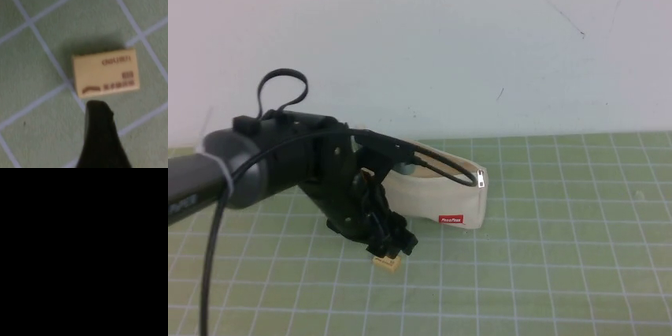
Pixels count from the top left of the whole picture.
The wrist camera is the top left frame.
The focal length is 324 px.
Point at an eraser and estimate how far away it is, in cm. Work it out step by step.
Position in the image: (105, 73)
Edge pixels: (74, 78), (138, 70)
Apparent size = sqrt((138 - 74)^2 + (78 - 70)^2) = 64 px
True size ≈ 3.7 cm
Depth = focal length * true size / apparent size = 324 * 3.7 / 64 = 18.7 cm
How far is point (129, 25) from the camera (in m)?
0.194
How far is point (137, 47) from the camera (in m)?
0.195
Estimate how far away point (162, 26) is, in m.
0.194
